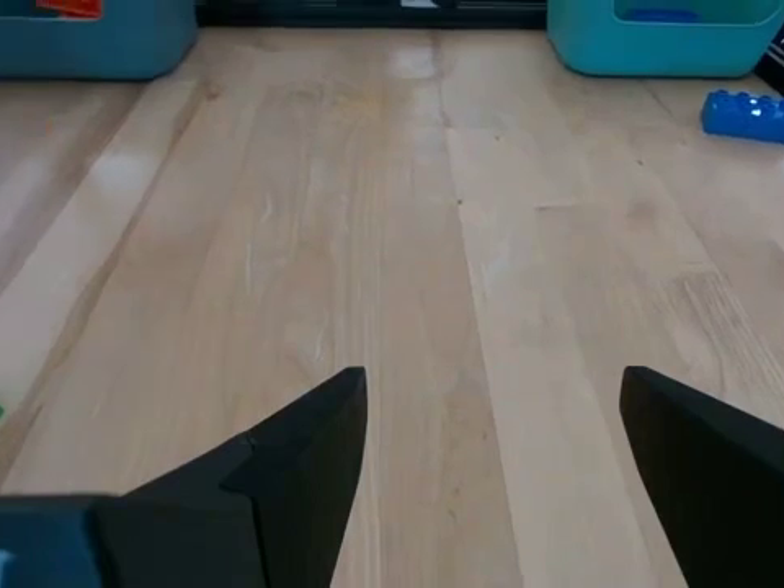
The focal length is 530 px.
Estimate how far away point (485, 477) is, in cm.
19.7
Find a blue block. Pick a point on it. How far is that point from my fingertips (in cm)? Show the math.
Where the fingertips would meet: at (495, 388), depth ≈ 10.9 cm
Blue block: at (743, 115), depth ≈ 38.0 cm
Ahead = object depth − fingertip depth = 38.0 − 10.9 = 27.1 cm
Right of the fingertips ≈ 20.7 cm
Down from the fingertips ≈ -15.1 cm
Distance = √(ahead² + right² + down²) = √(27.1² + 20.7² + (-15.1)²) = 37.3 cm
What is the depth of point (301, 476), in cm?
7.0
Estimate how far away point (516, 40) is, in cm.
50.9
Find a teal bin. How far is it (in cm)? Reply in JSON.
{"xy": [606, 43], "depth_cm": 42.6}
